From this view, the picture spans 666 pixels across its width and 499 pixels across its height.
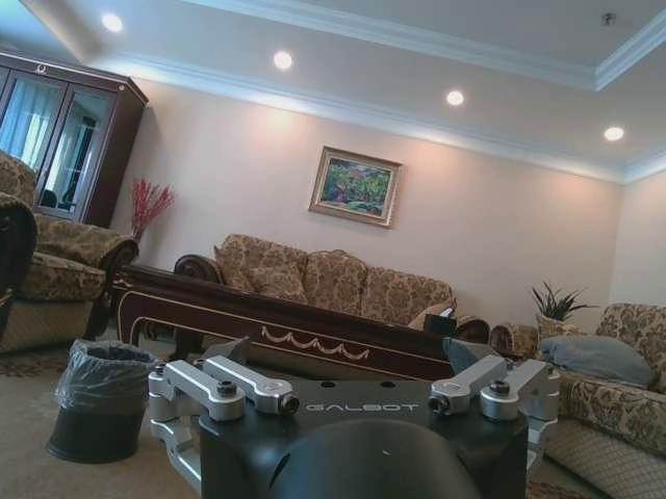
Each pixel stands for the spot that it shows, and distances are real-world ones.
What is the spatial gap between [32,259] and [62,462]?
998 millimetres

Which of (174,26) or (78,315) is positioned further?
(174,26)

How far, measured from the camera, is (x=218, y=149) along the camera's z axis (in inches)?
151.43

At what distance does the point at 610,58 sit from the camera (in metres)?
2.787

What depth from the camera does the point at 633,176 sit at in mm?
3820

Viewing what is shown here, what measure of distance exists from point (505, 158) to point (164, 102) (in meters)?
3.325

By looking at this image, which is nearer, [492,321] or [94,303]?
[94,303]

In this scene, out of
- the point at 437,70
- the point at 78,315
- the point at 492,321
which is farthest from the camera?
the point at 492,321

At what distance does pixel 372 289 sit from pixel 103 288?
6.540 feet

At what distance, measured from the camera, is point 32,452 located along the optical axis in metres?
1.011

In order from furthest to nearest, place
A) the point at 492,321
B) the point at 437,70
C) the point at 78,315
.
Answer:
the point at 492,321 → the point at 437,70 → the point at 78,315

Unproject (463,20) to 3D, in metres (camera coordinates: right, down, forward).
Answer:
(0.929, -1.586, 2.739)

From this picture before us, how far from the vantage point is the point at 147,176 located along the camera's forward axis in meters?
3.788

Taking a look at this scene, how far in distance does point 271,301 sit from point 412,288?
6.589 ft

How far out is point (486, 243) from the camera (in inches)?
149.02

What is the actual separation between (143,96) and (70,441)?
3489mm

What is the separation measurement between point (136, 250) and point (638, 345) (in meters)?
2.959

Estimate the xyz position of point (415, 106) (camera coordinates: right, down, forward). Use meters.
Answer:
(0.821, -1.359, 3.757)

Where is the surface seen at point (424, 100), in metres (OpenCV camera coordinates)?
(0.864, -1.362, 3.609)

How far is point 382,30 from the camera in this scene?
2.942m

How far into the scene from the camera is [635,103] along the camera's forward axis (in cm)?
301.4

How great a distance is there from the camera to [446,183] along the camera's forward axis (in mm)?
3858

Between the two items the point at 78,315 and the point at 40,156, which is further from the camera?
the point at 40,156
